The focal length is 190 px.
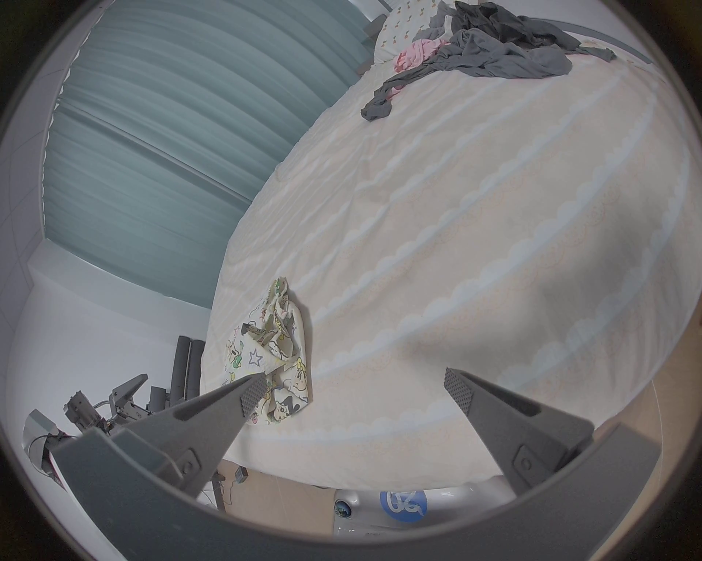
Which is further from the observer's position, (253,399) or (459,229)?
(459,229)

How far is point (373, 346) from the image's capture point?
0.184 metres

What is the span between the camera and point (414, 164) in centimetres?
23.2

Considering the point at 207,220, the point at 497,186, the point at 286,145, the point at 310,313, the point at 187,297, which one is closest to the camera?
the point at 497,186

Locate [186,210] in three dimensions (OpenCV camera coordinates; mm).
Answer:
(-1427, -618, 1257)

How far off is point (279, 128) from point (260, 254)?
1.187m

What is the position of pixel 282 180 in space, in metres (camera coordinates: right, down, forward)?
(-0.307, -0.450, 0.760)

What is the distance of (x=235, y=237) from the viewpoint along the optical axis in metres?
1.151

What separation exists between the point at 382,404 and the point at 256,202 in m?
1.268

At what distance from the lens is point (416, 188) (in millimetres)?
217

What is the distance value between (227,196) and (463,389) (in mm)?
1813

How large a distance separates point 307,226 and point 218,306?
749 mm

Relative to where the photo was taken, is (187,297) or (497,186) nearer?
(497,186)

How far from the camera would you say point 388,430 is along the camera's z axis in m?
0.140

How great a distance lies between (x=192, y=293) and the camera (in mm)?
1899

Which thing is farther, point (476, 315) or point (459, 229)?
point (459, 229)

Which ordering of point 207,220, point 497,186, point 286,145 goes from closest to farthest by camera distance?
1. point 497,186
2. point 286,145
3. point 207,220

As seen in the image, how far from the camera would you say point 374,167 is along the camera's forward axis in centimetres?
29.2

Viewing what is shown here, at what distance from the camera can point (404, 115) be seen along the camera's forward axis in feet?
0.968

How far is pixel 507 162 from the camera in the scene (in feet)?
0.462

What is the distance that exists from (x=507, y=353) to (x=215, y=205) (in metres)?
1.900

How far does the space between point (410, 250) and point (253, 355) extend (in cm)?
24.3

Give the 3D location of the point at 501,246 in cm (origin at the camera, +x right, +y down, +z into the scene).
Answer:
(12.8, -2.9, 13.2)
